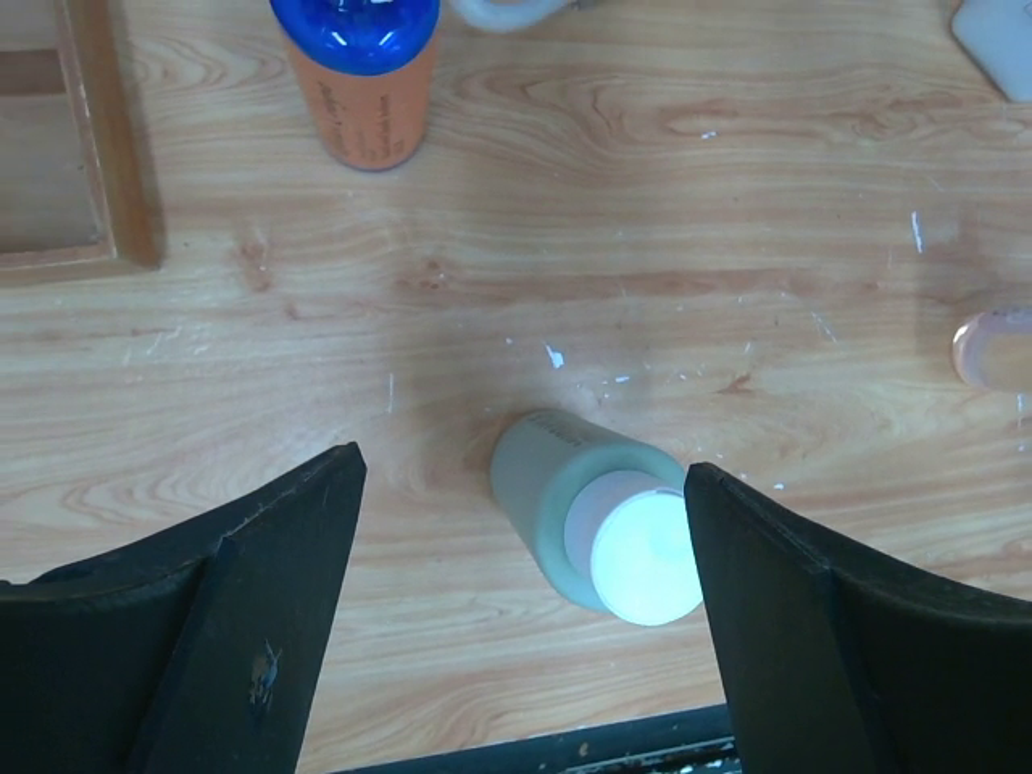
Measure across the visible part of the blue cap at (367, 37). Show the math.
Physical span ≈ 4.4 cm
Endpoints: (291, 37), (429, 37)
Span in the image = 429 − 291 = 138 px
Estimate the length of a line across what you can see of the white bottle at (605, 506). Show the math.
Physical span ≈ 6.4 cm
Endpoints: (569, 598), (631, 441)
Span in the image = √((631 − 569)² + (598 − 441)²) = 169 px
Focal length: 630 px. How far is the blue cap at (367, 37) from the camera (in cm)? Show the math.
Depth = focal length × physical span ÷ span in the image = 630 × 4.4 ÷ 138 = 20.1 cm
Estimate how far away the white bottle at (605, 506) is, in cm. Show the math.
Depth = focal length × physical span ÷ span in the image = 630 × 6.4 ÷ 169 = 23.9 cm
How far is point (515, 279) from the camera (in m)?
0.351
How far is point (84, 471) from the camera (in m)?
0.313
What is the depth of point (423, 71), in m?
0.229
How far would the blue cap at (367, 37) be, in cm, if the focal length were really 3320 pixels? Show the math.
Depth = focal length × physical span ÷ span in the image = 3320 × 4.4 ÷ 138 = 105.9 cm
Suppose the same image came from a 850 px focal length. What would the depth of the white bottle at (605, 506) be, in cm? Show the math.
Depth = focal length × physical span ÷ span in the image = 850 × 6.4 ÷ 169 = 32.2 cm
